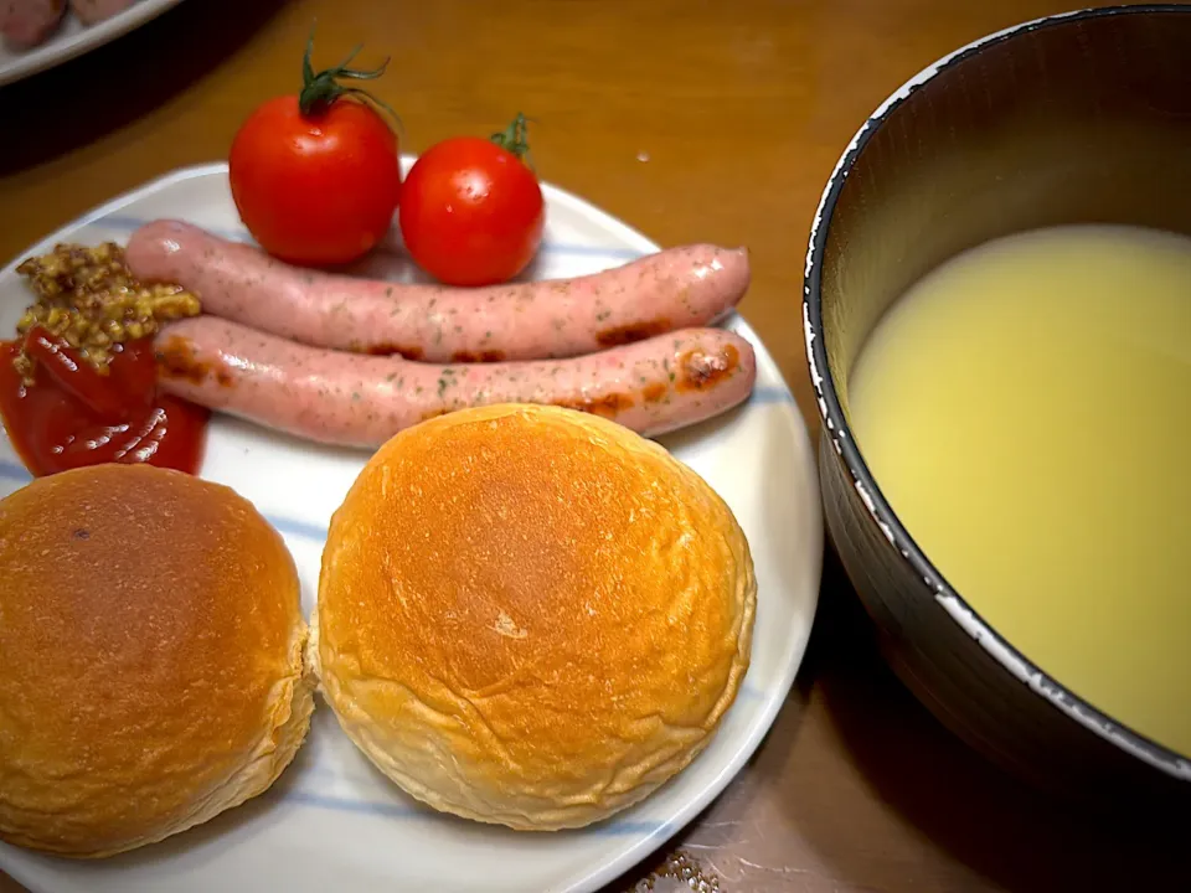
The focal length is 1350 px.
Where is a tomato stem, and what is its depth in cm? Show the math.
Position in the image: (334, 89)
Endpoints: (302, 77), (400, 117)
Apparent size = √((400 − 302)² + (117 − 77)²) = 106 px
Real size ≈ 2.3 cm
Depth = focal length × real size ÷ apparent size = 1350 × 2.3 ÷ 106 = 29.3 cm
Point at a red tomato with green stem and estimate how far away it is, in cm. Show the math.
Position in the image: (318, 169)
Endpoints: (300, 263), (357, 47)
Apparent size = √((357 − 300)² + (263 − 47)²) = 223 px
Real size ≈ 4.8 cm
Depth = focal length × real size ÷ apparent size = 1350 × 4.8 ÷ 223 = 29.1 cm
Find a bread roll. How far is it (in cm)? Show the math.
Position in the image: (531, 614)
Endpoints: (319, 595), (751, 633)
Apparent size = √((751 − 319)² + (633 − 595)²) = 434 px
Real size ≈ 7.6 cm
Depth = focal length × real size ÷ apparent size = 1350 × 7.6 ÷ 434 = 23.6 cm
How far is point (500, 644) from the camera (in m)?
0.232
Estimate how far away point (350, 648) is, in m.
0.239
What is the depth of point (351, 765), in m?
0.253
